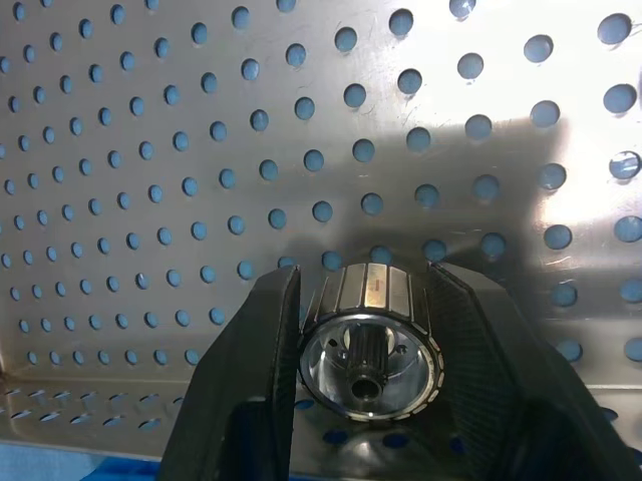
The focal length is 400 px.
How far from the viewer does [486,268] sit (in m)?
0.12

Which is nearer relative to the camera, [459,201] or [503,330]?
[503,330]

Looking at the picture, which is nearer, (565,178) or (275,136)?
(565,178)

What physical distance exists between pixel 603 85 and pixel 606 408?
88mm

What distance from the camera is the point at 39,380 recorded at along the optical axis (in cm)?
18.5

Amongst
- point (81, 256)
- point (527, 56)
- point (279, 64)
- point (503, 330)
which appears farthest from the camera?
point (81, 256)

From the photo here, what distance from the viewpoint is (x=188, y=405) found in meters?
0.06

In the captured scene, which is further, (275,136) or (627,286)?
(275,136)

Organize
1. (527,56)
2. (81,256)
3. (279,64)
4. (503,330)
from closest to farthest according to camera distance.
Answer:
(503,330)
(527,56)
(279,64)
(81,256)

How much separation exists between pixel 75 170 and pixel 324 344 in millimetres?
129

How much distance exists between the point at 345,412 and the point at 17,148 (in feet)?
0.57

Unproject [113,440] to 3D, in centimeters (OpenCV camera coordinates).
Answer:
(-7.7, 7.2, 14.5)

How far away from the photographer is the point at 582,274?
0.356ft

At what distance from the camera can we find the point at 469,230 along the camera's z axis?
4.52 inches

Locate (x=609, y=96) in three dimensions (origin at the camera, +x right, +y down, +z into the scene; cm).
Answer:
(7.2, -3.7, 9.8)

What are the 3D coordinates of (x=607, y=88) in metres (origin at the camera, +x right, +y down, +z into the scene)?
(0.072, -0.039, 0.098)

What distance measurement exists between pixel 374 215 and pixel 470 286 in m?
0.04

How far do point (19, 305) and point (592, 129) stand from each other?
236 millimetres

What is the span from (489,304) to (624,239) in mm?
57

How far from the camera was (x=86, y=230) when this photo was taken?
163 mm

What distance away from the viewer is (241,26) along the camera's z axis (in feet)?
0.41

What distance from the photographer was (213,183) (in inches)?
5.53

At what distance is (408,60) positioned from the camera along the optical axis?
0.370 ft
